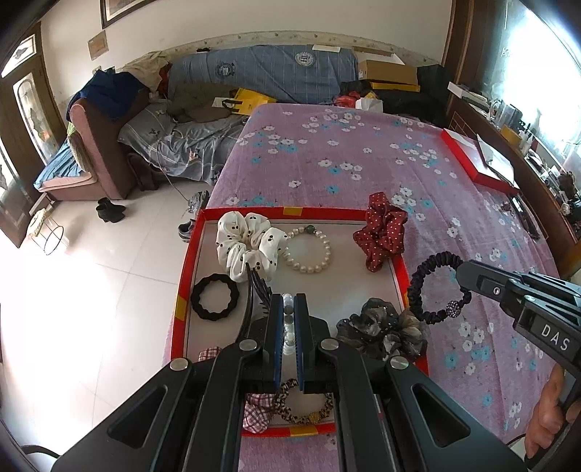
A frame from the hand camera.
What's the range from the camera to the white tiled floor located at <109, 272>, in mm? 1089 millimeters
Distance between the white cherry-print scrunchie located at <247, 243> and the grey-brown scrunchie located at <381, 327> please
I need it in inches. 6.9 inches
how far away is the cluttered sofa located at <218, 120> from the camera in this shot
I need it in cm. 123.1 centimeters
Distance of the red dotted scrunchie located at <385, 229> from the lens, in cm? 25.7 centimeters
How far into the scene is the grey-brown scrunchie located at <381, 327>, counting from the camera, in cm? 19.3 centimeters
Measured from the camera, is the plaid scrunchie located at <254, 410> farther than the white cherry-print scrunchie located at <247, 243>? No
